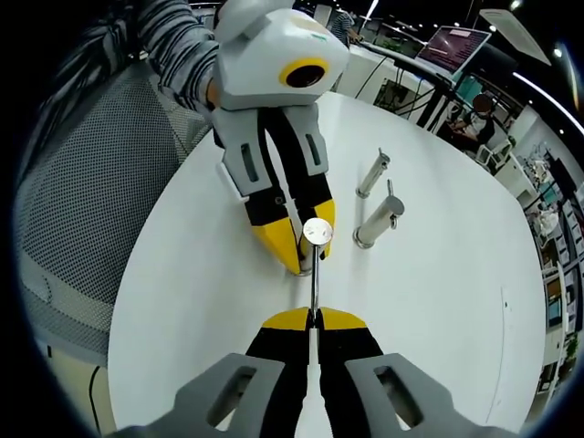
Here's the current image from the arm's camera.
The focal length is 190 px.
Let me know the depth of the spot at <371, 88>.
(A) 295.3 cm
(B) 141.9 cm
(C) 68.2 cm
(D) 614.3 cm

B

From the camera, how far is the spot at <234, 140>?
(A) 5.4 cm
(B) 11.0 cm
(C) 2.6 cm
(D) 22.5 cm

B

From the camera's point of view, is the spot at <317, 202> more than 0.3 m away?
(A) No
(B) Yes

A

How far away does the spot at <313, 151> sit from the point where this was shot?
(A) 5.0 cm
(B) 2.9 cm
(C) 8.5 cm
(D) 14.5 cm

D

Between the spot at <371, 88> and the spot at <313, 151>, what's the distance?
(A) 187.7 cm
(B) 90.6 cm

A

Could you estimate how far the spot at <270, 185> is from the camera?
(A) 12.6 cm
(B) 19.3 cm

A

